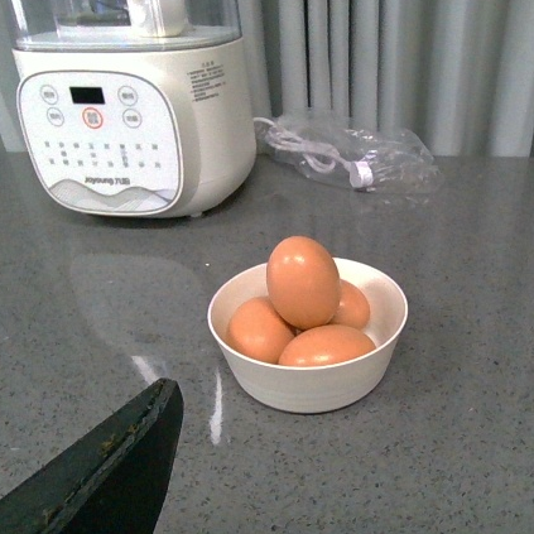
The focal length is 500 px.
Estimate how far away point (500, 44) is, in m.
0.666
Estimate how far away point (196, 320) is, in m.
0.372
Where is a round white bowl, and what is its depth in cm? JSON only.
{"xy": [332, 386], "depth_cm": 27.2}
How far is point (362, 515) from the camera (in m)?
0.235
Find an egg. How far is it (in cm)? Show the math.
Pixel: (302, 270)
Edge pixels: (303, 236), (303, 328)
Apparent size = 328 - 236 = 92 px
Physical size ~ 5.4 cm
Distance = focal length * physical size / apparent size = 500 * 5.4 / 92 = 29.3 cm
